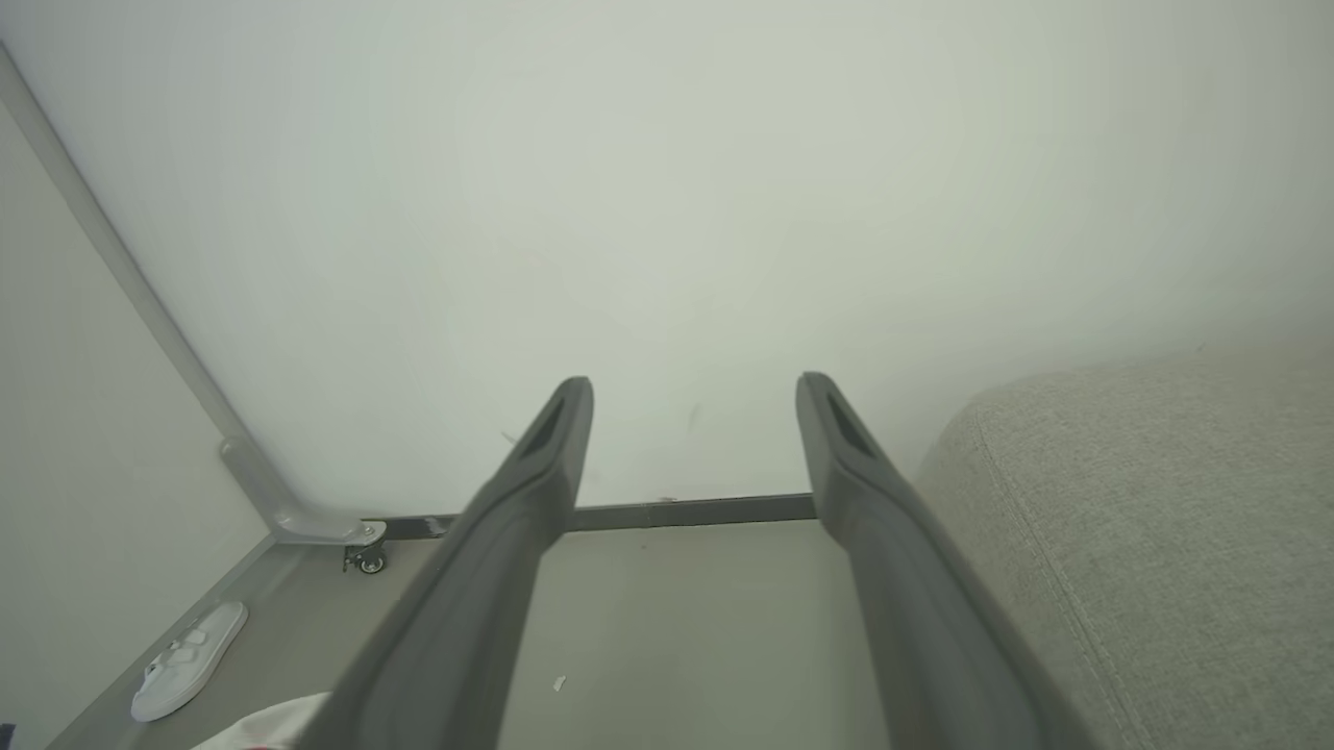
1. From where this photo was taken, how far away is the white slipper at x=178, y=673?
About 65.8cm
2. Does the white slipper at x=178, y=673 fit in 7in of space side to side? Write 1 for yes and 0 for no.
1
